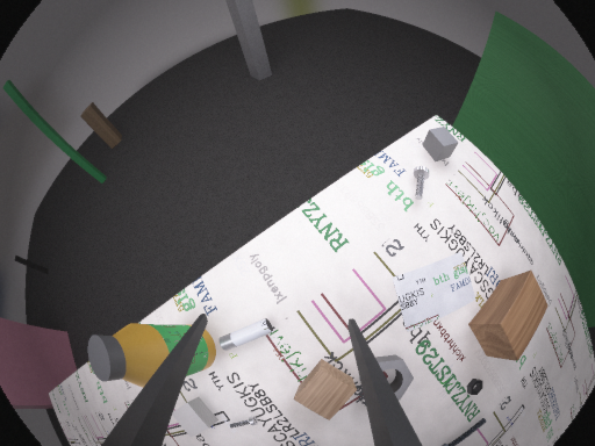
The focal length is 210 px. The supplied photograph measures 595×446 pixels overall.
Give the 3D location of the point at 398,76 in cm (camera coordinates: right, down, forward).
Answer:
(95.5, -139.7, 150.4)

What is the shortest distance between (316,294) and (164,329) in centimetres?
13.3

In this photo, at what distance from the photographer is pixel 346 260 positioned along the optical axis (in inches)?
7.46

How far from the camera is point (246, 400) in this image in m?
0.146

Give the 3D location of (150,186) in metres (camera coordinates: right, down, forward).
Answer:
(-1.126, -0.280, 1.328)

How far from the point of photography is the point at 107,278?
1.069 meters

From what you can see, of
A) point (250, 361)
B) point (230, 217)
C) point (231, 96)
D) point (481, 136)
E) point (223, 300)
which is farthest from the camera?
point (231, 96)

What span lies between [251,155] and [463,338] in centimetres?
133.3

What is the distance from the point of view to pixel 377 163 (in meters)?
0.228

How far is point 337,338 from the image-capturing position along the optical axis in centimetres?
16.2

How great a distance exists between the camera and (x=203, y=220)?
3.689 ft

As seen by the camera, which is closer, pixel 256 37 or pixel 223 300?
pixel 223 300

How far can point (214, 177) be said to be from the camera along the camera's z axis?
124.3 cm

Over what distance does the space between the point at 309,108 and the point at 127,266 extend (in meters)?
1.710

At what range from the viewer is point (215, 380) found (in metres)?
0.156

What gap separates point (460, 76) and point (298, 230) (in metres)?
2.879

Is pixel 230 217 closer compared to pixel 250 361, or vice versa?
pixel 250 361
